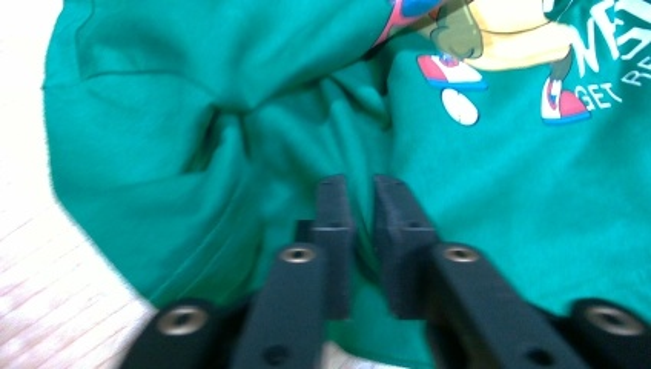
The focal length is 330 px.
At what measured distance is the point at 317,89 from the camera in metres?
0.156

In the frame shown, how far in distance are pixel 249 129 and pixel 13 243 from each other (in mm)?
93

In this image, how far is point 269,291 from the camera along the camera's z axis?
61 millimetres

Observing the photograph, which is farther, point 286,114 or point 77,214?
point 286,114

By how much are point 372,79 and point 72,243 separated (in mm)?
142

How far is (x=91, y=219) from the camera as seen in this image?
0.337 feet

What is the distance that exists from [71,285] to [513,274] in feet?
0.513

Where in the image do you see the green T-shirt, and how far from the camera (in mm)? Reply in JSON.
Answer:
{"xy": [499, 192], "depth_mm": 135}

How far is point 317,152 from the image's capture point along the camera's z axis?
0.127 meters

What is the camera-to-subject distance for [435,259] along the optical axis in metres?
0.070

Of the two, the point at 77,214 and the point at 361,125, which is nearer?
the point at 77,214

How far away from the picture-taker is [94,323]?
0.112 m

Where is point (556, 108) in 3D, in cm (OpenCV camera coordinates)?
(11.6, -3.8, 16.6)

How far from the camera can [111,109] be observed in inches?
4.79

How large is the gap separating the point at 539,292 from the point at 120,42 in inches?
7.24

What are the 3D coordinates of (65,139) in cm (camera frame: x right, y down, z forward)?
(-8.9, -1.6, 11.3)

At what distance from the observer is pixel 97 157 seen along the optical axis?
0.367 feet

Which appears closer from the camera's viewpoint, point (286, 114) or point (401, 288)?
point (401, 288)
